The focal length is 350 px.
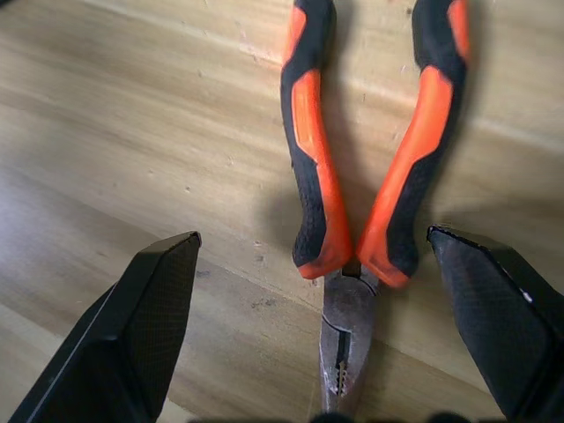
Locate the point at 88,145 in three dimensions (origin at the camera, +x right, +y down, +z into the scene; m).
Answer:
(-0.080, -0.029, 0.145)

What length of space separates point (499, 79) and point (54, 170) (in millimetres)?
175

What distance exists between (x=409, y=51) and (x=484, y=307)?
0.288ft

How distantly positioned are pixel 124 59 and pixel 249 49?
5.5 cm

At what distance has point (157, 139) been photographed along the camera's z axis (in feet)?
0.454

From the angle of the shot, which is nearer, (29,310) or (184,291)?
(184,291)

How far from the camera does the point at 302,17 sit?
0.368 ft

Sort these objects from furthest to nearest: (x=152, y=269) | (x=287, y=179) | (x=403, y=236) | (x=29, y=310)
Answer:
(x=29, y=310) → (x=287, y=179) → (x=403, y=236) → (x=152, y=269)

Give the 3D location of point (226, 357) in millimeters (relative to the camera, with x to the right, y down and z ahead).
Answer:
(-19, 54, 129)

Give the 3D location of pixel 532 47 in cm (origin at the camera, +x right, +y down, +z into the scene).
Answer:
(8.2, -5.4, 11.0)

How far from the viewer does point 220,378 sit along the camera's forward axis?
13.0cm

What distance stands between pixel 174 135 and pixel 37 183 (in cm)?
6.9

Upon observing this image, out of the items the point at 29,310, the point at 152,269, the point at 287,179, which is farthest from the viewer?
the point at 29,310

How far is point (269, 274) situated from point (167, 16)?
11.1cm

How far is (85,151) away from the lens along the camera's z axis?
0.477 ft

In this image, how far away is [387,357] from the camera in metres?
0.116

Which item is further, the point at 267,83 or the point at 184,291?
the point at 267,83

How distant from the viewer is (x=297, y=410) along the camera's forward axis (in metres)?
0.123

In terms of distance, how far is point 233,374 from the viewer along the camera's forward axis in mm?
129

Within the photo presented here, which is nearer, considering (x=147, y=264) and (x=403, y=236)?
(x=147, y=264)

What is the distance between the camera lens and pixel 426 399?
113 mm

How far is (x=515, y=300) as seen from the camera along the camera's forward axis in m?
0.067

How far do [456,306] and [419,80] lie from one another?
7.5 centimetres
